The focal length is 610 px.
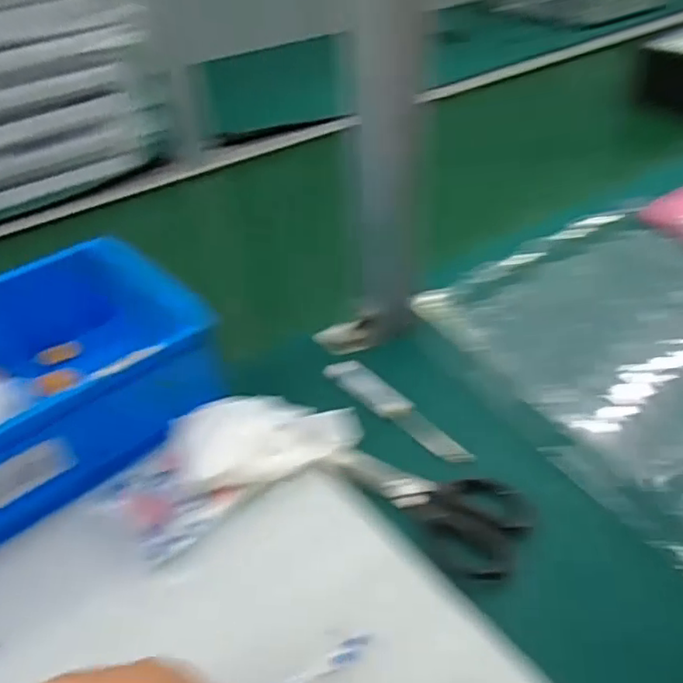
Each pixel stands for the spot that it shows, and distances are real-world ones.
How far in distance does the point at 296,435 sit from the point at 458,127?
718 mm

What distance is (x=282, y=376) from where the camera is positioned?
95.4 cm

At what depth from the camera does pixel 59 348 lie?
53.9 cm

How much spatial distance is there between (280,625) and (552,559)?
17.5cm

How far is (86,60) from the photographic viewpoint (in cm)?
72.9

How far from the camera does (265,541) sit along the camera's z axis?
1.293ft

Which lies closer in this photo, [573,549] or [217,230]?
[573,549]

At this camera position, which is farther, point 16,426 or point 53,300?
point 53,300

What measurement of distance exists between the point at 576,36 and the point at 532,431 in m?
1.129

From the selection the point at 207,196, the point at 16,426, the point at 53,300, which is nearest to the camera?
the point at 16,426

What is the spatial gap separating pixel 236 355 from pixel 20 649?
578 millimetres

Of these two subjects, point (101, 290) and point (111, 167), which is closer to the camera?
point (101, 290)

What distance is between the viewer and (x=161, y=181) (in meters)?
0.832

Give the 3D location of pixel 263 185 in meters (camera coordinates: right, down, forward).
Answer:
(-0.116, -0.233, 0.917)

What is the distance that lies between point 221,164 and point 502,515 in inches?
25.36

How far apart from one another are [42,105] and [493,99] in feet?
2.137

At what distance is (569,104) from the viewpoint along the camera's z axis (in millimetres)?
949

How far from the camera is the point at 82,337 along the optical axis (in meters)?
0.553

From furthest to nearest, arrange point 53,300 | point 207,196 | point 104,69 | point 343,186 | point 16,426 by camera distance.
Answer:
point 343,186 > point 207,196 > point 104,69 > point 53,300 > point 16,426

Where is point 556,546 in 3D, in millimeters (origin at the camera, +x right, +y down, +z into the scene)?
(137, 130, 391)

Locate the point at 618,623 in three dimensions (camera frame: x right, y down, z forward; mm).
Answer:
(164, 167, 364)

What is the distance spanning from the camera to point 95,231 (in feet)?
2.770

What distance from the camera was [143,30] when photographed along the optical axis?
0.749 meters
